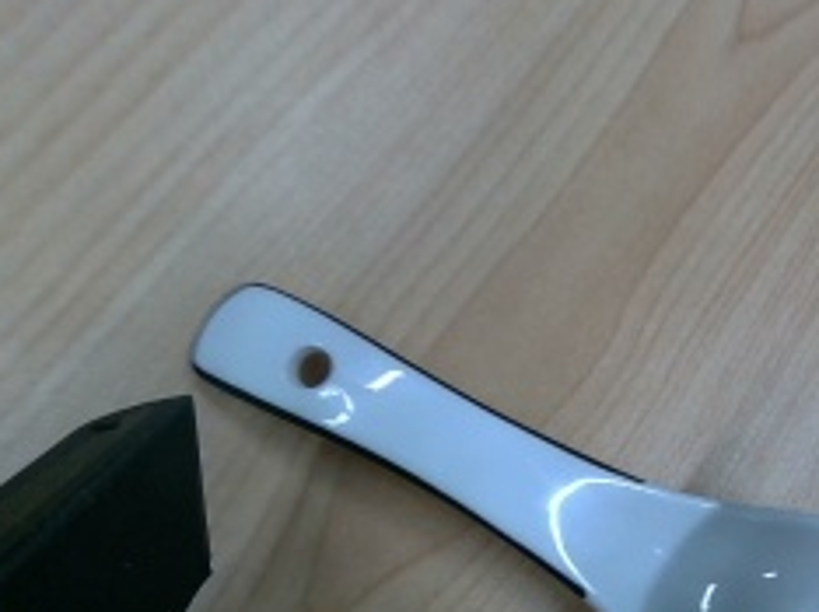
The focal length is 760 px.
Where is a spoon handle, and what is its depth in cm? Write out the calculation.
Location: (278, 351)
Edges: (208, 319), (552, 507)
Apparent span = sqrt((552 - 208)^2 + (507 - 319)^2) = 392 px
True span: about 6.1 cm
Distance from the camera = focal length * true span / apparent span = 760 * 6.1 / 392 = 11.8 cm
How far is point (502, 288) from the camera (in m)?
0.127
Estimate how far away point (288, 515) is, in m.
0.115
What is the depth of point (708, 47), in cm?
14.3
